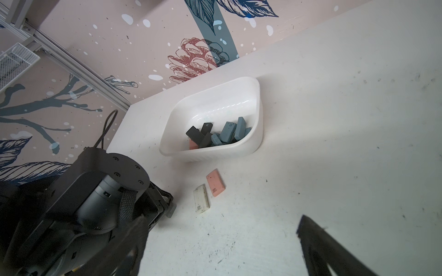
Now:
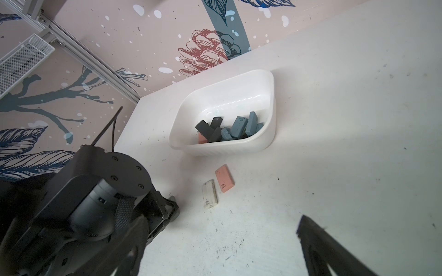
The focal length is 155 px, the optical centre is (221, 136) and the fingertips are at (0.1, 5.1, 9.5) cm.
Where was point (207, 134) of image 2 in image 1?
[197, 139]
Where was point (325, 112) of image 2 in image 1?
[308, 116]
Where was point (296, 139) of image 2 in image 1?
[282, 142]
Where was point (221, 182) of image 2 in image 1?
[212, 186]
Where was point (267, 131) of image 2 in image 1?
[255, 135]
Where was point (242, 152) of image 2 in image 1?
[231, 156]
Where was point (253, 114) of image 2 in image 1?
[241, 119]
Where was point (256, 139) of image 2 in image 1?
[244, 143]
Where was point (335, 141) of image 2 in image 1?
[318, 142]
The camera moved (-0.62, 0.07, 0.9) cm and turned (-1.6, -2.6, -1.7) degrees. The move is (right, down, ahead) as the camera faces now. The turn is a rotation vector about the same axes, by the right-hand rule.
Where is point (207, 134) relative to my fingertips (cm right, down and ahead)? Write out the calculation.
Match in image 1: (197, 139)
Lens distortion: small
Corrected for the turn = (197, 139) rotated by (1.6, 2.6, 1.7) degrees = (204, 134)
Parallax in x = 204 - 207 = -3 px, too small to triangulate
Depth ≈ 35.2 cm
Right of the camera = (x - centre x) × depth / focal length = (207 - 221) × 35.2 / 155 = -3.2 cm
Down from the camera = (y - centre y) × depth / focal length = (134 - 136) × 35.2 / 155 = -0.5 cm
Offset = (right, down, depth) - fingertips = (-3.2, -0.5, 35.2) - (0.1, 5.1, 9.5) = (-3.3, -5.6, 25.7) cm
Between the fingers? no
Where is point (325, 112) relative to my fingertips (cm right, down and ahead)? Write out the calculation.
Match in image 1: (308, 116)
Lens distortion: small
Corrected for the turn = (308, 116) rotated by (1.6, 2.6, 1.7) degrees = (319, 114)
Parallax in x = 319 - 325 = -6 px, too small to triangulate
Depth ≈ 27.1 cm
Right of the camera ≈ 18.2 cm
Down from the camera ≈ -3.9 cm
Offset = (right, down, depth) - fingertips = (18.2, -3.9, 27.1) - (0.1, 5.1, 9.5) = (18.1, -9.0, 17.6) cm
Between the fingers? no
